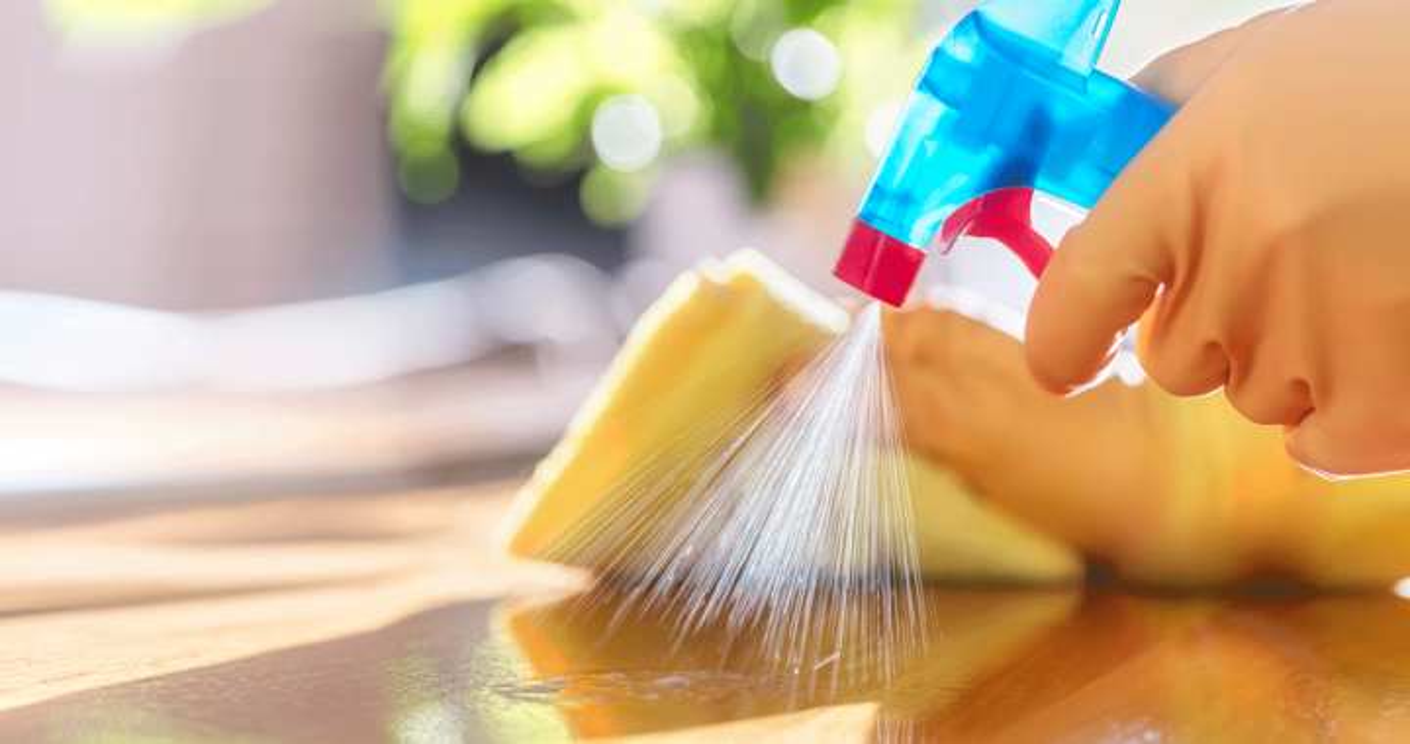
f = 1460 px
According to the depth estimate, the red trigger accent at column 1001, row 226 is 11.6 inches from the camera.
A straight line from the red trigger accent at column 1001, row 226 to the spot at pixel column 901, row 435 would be 2.9 inches long.
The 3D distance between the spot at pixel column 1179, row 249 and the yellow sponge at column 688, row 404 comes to 5.0 inches.
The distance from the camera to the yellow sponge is 13.8 inches.
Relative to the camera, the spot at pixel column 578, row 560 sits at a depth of 14.0 inches.
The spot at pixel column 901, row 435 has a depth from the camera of 13.9 inches.
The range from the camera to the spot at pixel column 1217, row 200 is 10.3 inches.
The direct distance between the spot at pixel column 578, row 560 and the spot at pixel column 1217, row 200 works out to 6.8 inches.
